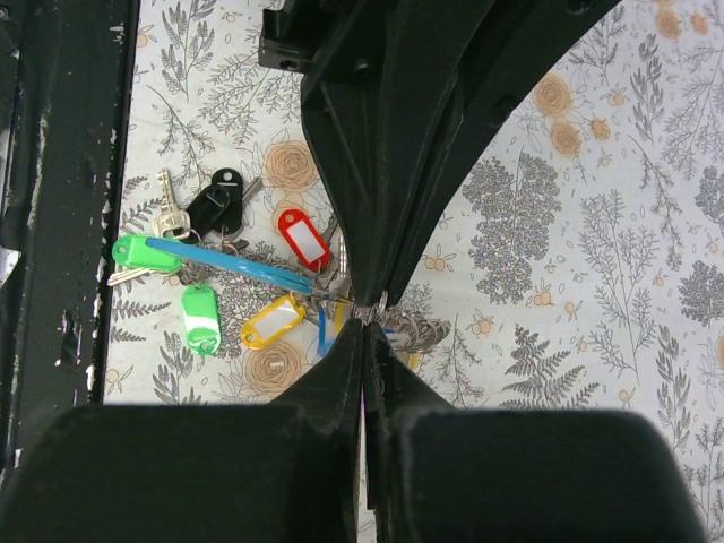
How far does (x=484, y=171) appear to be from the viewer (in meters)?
0.361

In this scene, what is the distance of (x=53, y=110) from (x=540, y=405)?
412 millimetres

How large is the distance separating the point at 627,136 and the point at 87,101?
17.23 inches

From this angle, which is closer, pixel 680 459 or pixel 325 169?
pixel 325 169

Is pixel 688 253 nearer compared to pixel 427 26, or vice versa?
pixel 427 26

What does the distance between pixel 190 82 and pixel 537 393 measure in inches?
13.90

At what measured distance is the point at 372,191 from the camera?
14.4cm

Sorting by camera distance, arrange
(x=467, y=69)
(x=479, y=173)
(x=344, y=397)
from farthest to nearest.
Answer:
1. (x=479, y=173)
2. (x=467, y=69)
3. (x=344, y=397)

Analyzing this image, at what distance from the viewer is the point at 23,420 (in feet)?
0.889

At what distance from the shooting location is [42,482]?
0.031m

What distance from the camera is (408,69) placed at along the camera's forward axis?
107 mm

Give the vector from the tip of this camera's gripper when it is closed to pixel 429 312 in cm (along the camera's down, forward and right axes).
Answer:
(0.9, 18.8, 4.9)

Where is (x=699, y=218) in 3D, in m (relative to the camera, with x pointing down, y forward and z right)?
(-0.054, 0.406, 0.310)

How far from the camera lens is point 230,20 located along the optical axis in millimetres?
327

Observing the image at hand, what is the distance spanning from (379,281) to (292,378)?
18.3 centimetres

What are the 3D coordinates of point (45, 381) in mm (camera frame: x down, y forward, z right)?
(66, 276, -202)

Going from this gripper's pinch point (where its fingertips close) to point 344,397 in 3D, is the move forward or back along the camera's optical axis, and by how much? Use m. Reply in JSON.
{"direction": "back", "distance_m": 0.065}

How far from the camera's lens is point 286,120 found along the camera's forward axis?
0.329 meters

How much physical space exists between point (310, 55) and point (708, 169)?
43.3 centimetres

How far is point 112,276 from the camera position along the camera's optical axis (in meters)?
0.290

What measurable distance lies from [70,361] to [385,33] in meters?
0.279

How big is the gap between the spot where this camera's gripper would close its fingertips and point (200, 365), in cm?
19.0

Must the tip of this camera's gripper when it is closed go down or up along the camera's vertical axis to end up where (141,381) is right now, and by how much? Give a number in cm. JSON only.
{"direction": "down", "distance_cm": 5.1}

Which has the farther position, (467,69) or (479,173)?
(479,173)

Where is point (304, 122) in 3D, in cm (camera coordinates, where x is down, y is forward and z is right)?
(-5.7, 16.4, -2.3)

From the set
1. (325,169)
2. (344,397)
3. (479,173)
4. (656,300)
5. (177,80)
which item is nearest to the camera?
(344,397)

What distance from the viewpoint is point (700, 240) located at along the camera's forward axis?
40.4cm
